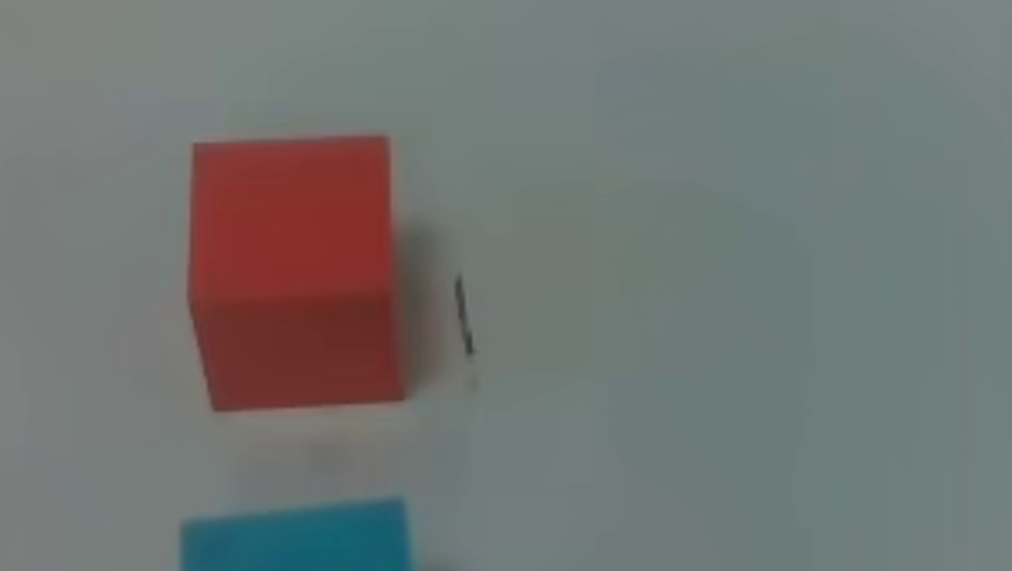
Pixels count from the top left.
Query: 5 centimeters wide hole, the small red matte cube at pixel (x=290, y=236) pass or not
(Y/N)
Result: Y
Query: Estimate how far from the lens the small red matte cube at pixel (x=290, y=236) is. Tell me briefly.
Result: The small red matte cube at pixel (x=290, y=236) sits 39.6 centimeters from the camera.
